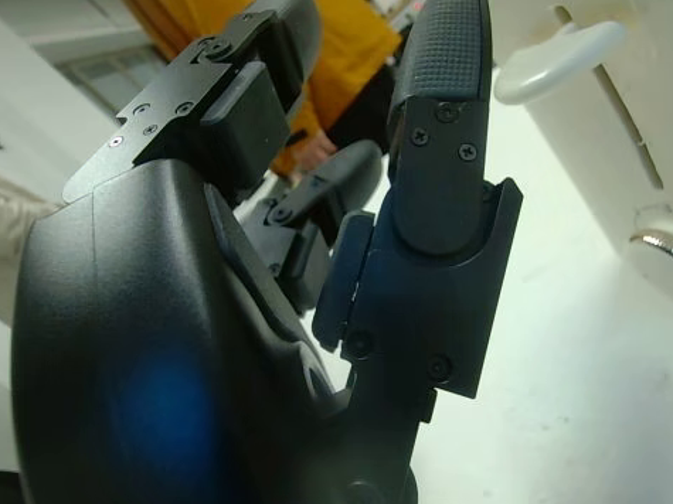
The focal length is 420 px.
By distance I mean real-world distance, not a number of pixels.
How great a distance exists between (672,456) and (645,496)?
0.062ft

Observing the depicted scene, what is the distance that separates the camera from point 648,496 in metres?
0.16

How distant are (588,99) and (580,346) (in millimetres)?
130

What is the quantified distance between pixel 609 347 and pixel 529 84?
149mm

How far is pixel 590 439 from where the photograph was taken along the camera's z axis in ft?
0.60

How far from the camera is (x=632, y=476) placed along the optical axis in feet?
0.54

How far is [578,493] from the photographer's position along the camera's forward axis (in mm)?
173

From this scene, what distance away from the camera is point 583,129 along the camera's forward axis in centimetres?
16.1

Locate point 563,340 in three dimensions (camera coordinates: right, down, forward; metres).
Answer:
(0.123, 0.048, 0.226)

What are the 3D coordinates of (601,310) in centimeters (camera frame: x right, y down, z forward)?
(14.0, 3.1, 22.1)

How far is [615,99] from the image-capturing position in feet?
0.45

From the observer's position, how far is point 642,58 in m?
0.12

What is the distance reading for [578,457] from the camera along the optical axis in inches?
7.15

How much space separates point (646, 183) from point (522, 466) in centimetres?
13.7

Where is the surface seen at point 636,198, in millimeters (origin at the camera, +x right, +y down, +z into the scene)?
(118, -21, 166)

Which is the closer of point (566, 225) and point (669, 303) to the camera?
point (669, 303)

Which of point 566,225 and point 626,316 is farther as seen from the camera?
point 566,225

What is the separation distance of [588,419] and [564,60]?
158 millimetres

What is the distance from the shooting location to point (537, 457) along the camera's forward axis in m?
0.19

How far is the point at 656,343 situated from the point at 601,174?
85 mm
